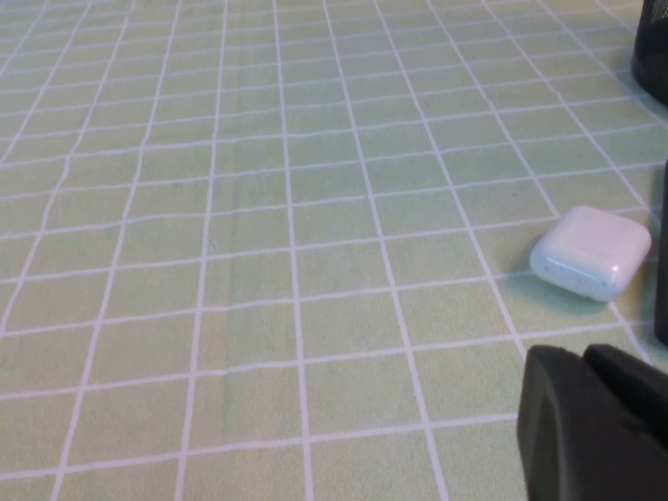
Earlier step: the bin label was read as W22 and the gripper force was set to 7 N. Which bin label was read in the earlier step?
The bin label was read as W22.
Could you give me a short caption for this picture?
A small white case rests on a pale green surface marked with a white grid, with dark objects along the right edge.
Between the spot at pixel x=564, y=132 and the white case at pixel x=592, y=251, what's the distance? (Unit: m) Leave out the unit.
0.142
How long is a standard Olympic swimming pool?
A standard Olympic swimming pool is 50 metres long.
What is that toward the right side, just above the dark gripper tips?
It is a small, glossy white case-like object with rounded corners.
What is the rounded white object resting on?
the green gridded surface
Is the white case at pixel x=592, y=251 at a shallower depth than the spot at pixel x=447, y=133? Answer yes or no.
Yes.
